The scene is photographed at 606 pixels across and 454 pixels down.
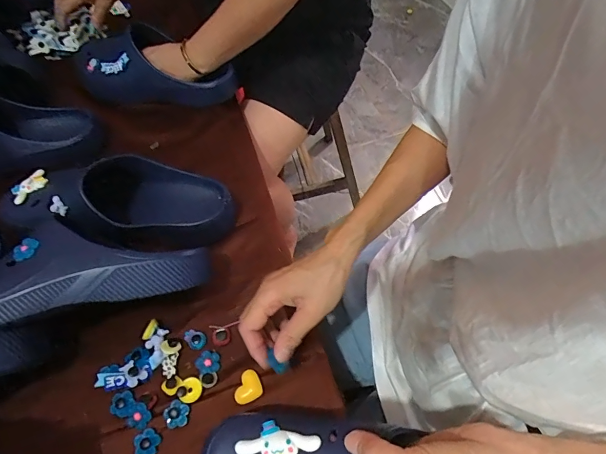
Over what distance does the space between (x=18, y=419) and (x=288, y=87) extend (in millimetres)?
641

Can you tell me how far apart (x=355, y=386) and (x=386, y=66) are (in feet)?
5.151

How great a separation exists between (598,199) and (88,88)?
2.432 ft

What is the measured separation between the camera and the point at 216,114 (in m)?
0.655

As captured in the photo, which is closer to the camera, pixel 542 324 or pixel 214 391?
pixel 542 324

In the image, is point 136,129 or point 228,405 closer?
point 228,405

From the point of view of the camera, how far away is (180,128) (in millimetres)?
634

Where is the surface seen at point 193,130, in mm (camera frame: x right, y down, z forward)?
(-177, -156, 623)

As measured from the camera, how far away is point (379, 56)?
1.820 m

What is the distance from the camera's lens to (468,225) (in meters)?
0.298

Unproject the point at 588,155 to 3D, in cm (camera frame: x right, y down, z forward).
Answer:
(13.7, -3.5, 18.5)

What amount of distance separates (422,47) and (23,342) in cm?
188.6

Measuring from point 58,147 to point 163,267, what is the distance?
34.2 centimetres

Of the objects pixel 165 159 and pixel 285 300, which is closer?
pixel 285 300

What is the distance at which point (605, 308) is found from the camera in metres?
0.189

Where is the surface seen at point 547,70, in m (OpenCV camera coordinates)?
(0.137, -0.087, 0.216)

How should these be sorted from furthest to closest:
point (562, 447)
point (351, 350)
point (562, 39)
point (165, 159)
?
point (165, 159), point (351, 350), point (562, 447), point (562, 39)

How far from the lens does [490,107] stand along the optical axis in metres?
0.277

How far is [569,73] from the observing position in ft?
0.657

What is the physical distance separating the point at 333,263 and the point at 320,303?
4.0cm

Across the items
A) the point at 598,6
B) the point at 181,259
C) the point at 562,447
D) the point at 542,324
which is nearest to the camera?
the point at 598,6

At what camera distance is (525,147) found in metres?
0.231

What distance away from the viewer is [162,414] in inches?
15.60
